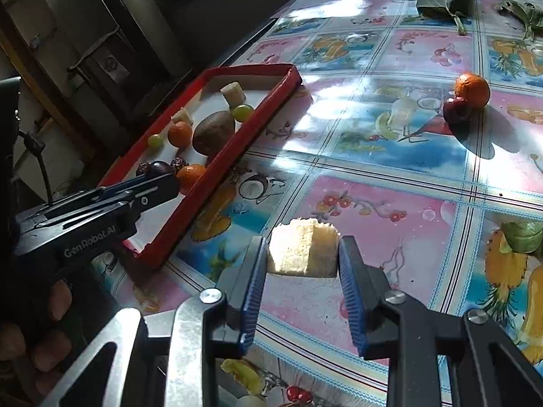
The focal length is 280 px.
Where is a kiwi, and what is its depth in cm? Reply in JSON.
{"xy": [217, 128], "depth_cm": 29.4}
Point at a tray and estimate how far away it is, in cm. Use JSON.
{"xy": [151, 247], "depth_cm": 22.5}
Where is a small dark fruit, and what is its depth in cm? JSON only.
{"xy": [456, 110], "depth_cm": 21.4}
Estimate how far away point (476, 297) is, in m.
0.138
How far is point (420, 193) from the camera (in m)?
0.202
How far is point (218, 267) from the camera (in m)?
0.222
